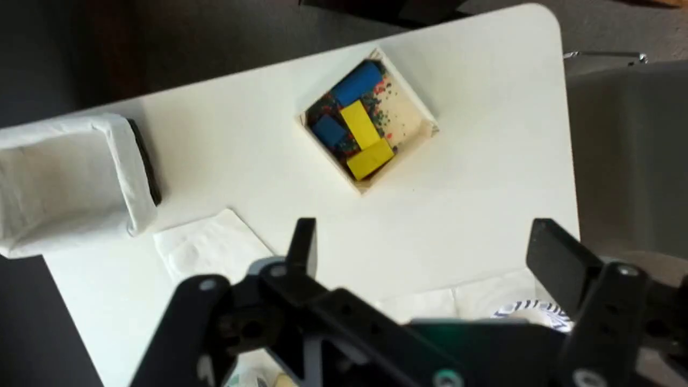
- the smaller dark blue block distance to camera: 50.7 cm.
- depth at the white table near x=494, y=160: 53.6 cm.
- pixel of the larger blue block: x=359, y=83
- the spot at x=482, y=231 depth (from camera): 56.3 cm.
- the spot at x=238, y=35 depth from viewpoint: 119.7 cm.
